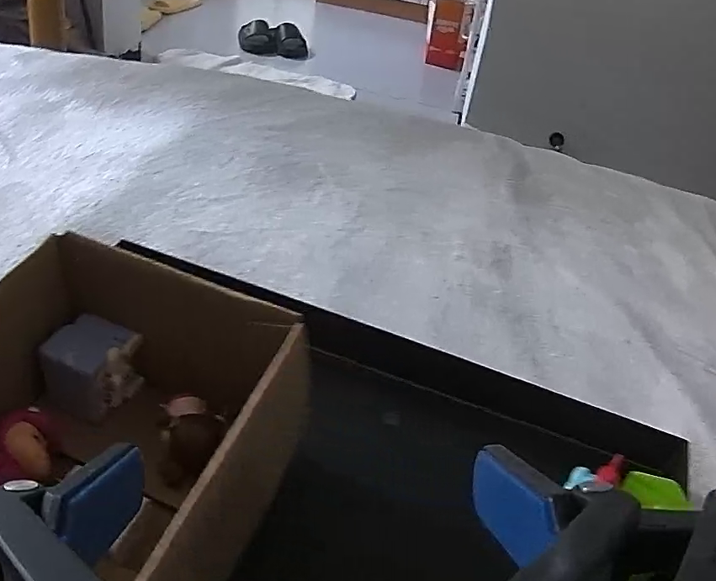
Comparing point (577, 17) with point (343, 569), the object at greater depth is point (577, 17).
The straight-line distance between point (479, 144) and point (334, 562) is 53.1 cm.
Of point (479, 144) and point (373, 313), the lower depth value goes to point (373, 313).
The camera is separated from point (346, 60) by 211.5 cm.
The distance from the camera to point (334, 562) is 29.8 cm.
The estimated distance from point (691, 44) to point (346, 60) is 119.3 cm.
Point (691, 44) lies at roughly 135.7 cm from the camera.
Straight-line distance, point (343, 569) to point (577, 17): 150.3 cm.
